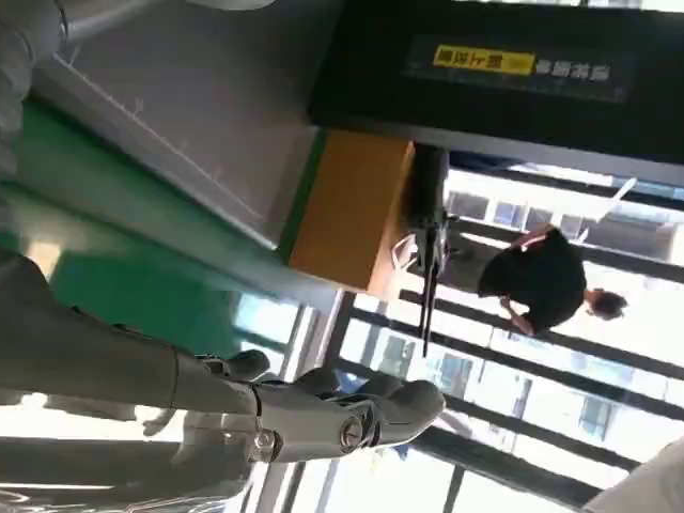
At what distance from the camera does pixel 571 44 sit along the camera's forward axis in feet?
1.445

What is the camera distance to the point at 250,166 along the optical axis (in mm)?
421

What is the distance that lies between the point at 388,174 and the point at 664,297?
2.811m

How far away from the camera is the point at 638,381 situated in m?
2.672

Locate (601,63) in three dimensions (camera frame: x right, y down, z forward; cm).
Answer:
(23.6, -17.6, 42.9)

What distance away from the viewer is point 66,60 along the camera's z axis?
232 mm

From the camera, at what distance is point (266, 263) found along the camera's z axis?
0.583m

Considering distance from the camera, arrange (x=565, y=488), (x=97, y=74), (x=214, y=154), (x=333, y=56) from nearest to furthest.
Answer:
(x=97, y=74) → (x=214, y=154) → (x=333, y=56) → (x=565, y=488)

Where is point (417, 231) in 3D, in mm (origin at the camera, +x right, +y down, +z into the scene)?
(104, -35, 651)

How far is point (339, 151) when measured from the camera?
2.109 feet

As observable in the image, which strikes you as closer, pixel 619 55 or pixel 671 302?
pixel 619 55

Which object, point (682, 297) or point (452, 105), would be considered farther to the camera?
point (682, 297)

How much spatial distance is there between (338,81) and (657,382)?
9.591ft

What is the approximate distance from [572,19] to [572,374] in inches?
110.13

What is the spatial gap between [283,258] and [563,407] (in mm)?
2722

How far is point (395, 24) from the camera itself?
1.620 feet

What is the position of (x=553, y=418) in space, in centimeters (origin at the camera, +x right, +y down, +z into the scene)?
(125.4, 96.6, 278.2)

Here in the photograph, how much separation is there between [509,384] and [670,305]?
1.015 meters

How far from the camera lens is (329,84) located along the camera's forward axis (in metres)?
0.498

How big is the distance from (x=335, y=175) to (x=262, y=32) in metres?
0.271

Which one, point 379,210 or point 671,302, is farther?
point 671,302

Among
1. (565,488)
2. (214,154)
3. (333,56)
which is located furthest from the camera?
(565,488)

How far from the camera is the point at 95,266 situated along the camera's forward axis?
341mm
